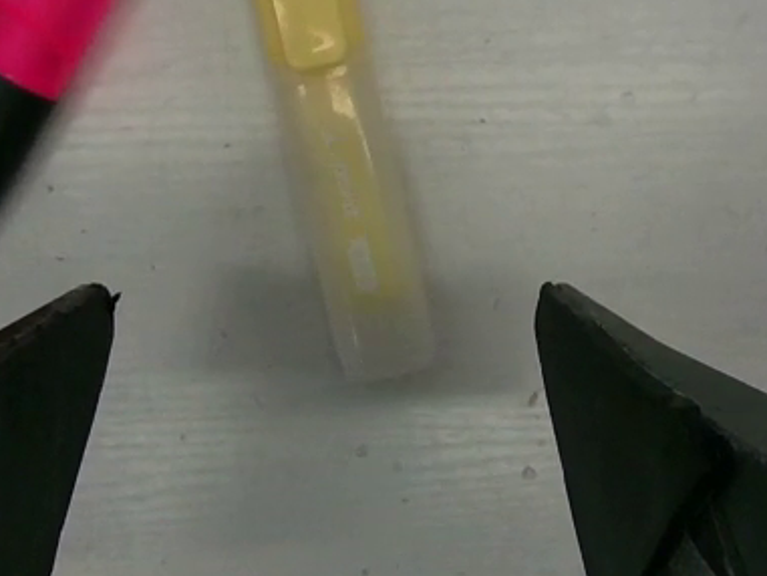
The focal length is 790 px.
1. To turn away from the pink cap at column 35, row 19, should the wrist camera pan left or right?
[A] right [B] left
[A]
2. From the camera's point of view, which way should the gripper move to get away from the pink cap at column 35, row 19, left or right?
[A] right [B] left
[A]
